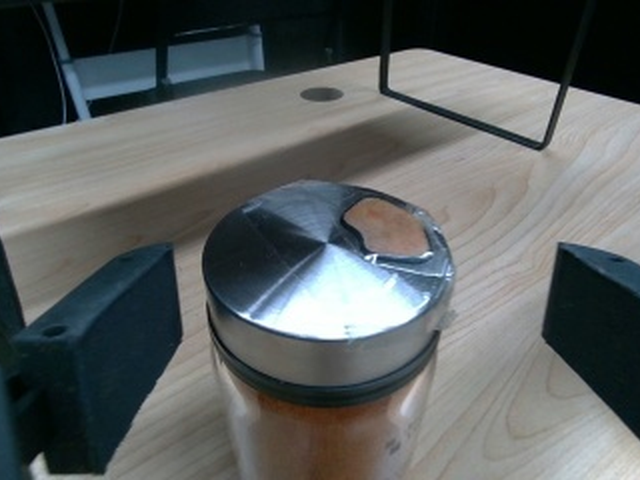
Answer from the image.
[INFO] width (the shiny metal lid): 34 mm
